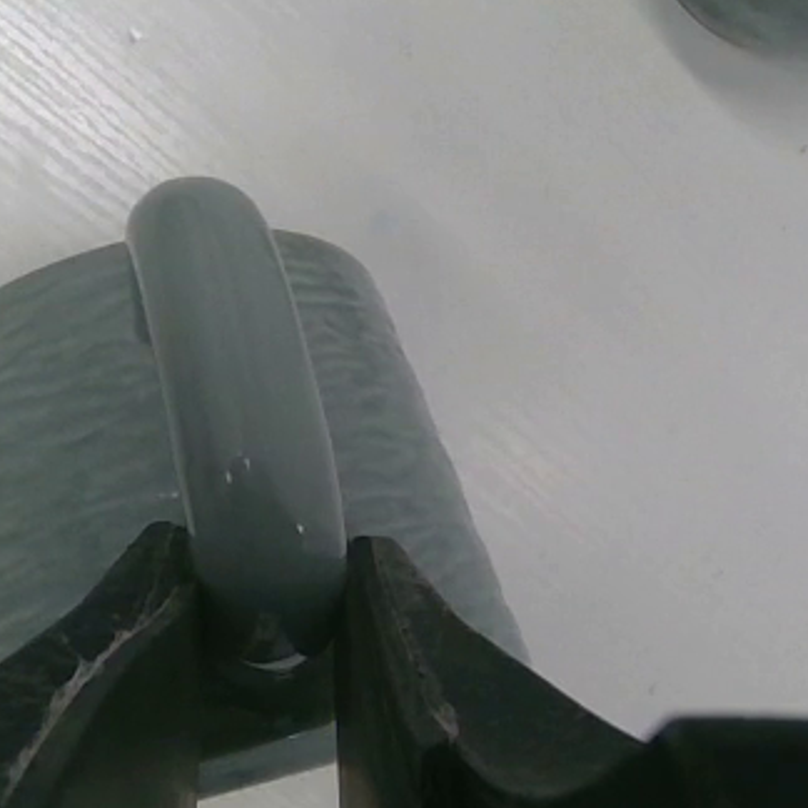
The longest measurement of the handle at x=215, y=293 is around 6 centimetres.
From the lens, the round grey mug at x=170, y=385 is about 13 centimetres away.
Edge to edge, the handle at x=215, y=293 spans 2 centimetres.
